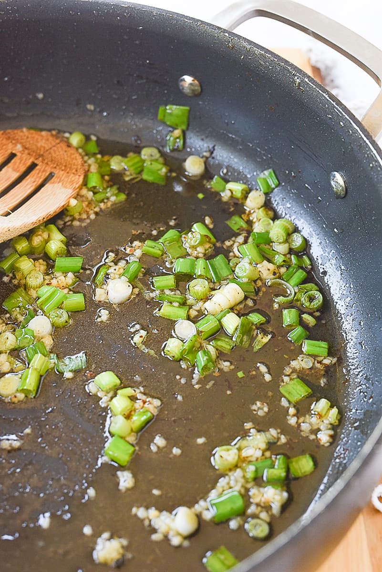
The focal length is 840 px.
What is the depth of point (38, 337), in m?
0.339
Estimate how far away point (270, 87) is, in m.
0.371
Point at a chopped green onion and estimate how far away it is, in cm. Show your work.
Location: (226, 505)
Edge pixels: (212, 512), (242, 498)
Apparent span = sqrt((242 - 212)^2 + (512 - 498)^2) = 33 px
Real span ≈ 1.2 cm
Depth = focal length * real span / apparent span = 840 * 1.2 / 33 = 30.5 cm
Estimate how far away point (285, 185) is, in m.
0.393
